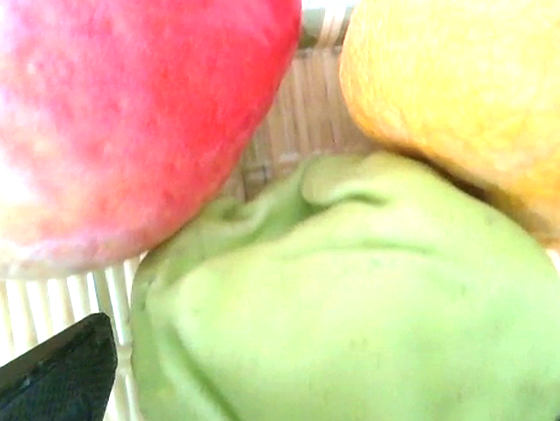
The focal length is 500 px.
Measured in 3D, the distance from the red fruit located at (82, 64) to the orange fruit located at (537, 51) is 5 centimetres.
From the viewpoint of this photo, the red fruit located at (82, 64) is 5 centimetres away.
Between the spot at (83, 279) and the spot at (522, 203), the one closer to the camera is the spot at (522, 203).
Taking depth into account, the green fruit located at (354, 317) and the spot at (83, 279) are 7 centimetres apart.
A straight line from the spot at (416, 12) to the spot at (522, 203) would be 3 centimetres long.
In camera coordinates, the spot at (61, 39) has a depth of 5 centimetres.
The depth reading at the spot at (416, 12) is 6 centimetres.
